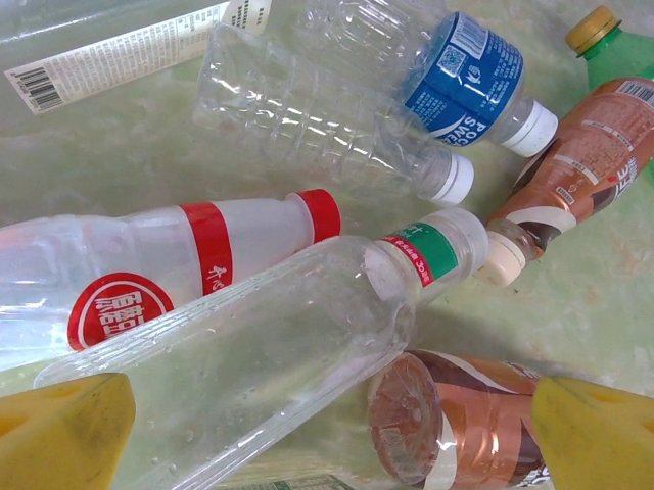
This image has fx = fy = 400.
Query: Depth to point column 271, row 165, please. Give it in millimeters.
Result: 226 mm
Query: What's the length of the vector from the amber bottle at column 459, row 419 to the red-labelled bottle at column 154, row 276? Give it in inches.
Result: 5.2 in
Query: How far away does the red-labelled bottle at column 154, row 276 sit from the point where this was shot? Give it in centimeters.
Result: 15.1 cm
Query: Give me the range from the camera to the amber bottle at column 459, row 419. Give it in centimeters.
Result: 15.9 cm
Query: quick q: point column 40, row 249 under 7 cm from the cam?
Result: No
